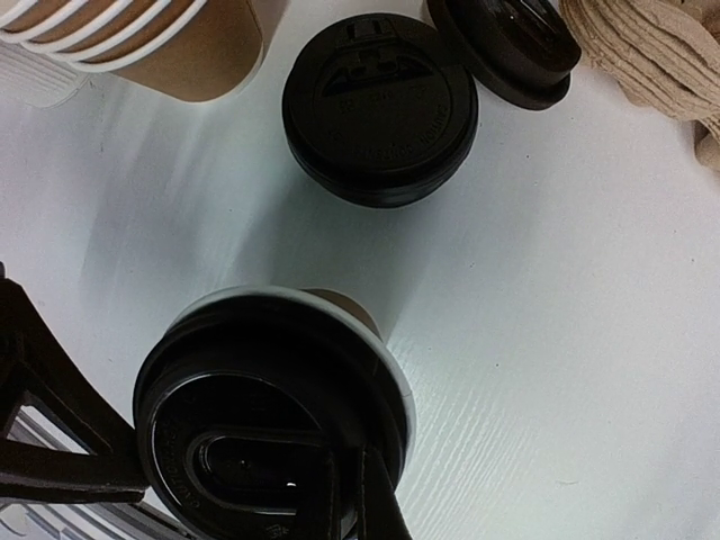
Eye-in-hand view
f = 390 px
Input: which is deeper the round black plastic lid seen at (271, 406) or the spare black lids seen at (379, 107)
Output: The spare black lids
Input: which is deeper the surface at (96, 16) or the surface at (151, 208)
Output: The surface at (151, 208)
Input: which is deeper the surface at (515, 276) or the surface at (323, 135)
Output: The surface at (515, 276)
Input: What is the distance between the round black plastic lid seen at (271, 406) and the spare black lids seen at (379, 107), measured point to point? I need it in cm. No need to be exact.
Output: 12 cm
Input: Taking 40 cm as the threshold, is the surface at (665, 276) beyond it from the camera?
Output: No
